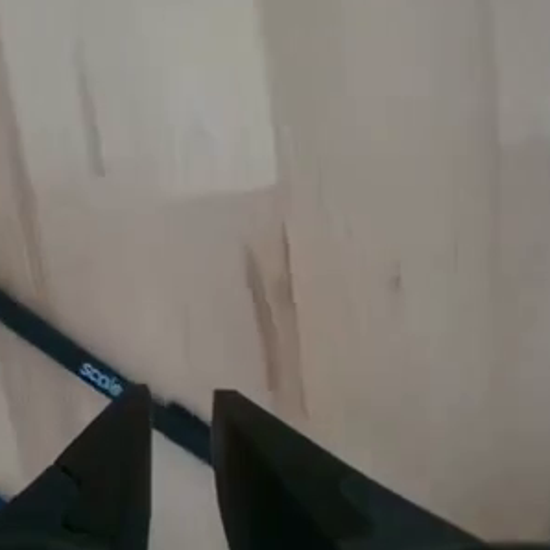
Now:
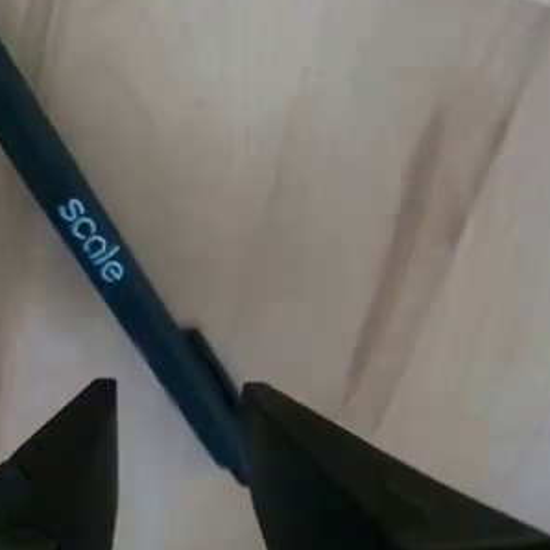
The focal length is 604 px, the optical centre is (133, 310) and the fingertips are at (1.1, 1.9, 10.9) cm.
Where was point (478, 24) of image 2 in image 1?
[243, 206]
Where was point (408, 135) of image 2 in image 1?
[237, 264]
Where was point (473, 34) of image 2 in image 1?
[242, 211]
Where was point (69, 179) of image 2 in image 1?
[79, 355]
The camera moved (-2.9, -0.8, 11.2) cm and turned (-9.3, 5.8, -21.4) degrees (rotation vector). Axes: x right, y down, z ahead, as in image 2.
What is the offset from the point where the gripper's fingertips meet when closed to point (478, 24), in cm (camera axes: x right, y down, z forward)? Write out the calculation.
Match in image 1: (243, 206)
Lens distortion: small
With the camera's turn undone = (243, 206) rotated by (9.3, -5.8, 21.4) degrees = (234, 144)
Shift in x = 234 − 478 = -244 px
Pixels from centre = 234 − 133 = 101 px
Depth = (focal length × move right − pixels from centre × move ahead) / shift = (604 × (-2.9) − 101 × 11.2) / (-244) = (-1751.6 − 1131.2) / (-244) = -2882.8 / (-244) = 11.8 cm
Right of the camera = (x − centre x) × depth / focal length = (478 − 133) × 11.8 / 604 = 6.7 cm
Down from the camera = (y − centre y) × depth / focal length = (24 − 310) × 11.8 / 604 = -5.6 cm
Offset = (right, down, depth) − fingertips = (6.7, -5.6, 11.8) − (1.1, 1.9, 10.9) = (5.6, -7.5, 0.9) cm
Between the fingers? no
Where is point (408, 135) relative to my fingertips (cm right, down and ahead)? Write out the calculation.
Match in image 1: (237, 264)
Lens distortion: small
With the camera's turn undone = (237, 264) rotated by (9.3, -5.8, 21.4) degrees = (206, 197)
Shift in x = 206 − 408 = -202 px
Pixels from centre = 206 − 133 = 73 px
Depth = (focal length × move right − pixels from centre × move ahead) / shift = (604 × (-2.9) − 73 × 11.2) / (-202) = (-1751.6 − 817.6) / (-202) = -2569.2 / (-202) = 12.7 cm
Right of the camera = (x − centre x) × depth / focal length = (408 − 133) × 12.7 / 604 = 5.8 cm
Down from the camera = (y − centre y) × depth / focal length = (135 − 310) × 12.7 / 604 = -3.7 cm
Offset = (right, down, depth) − fingertips = (5.8, -3.7, 12.7) − (1.1, 1.9, 10.9) = (4.7, -5.6, 1.8) cm
Between the fingers? no
